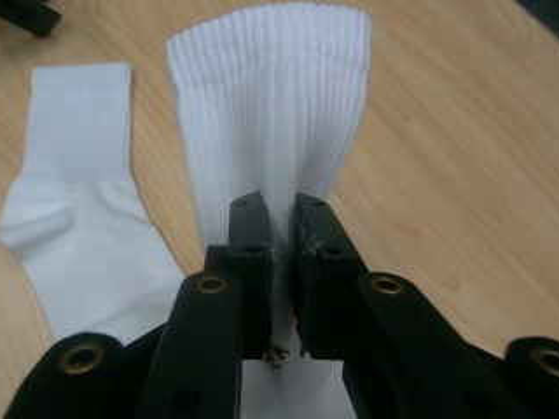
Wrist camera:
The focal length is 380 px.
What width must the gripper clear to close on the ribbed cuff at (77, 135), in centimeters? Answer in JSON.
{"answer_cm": 7.0}
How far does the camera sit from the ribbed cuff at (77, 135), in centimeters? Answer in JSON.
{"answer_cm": 26.5}
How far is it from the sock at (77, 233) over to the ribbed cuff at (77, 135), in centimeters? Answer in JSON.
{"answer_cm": 7.3}
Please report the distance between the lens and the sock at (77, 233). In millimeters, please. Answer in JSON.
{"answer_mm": 238}
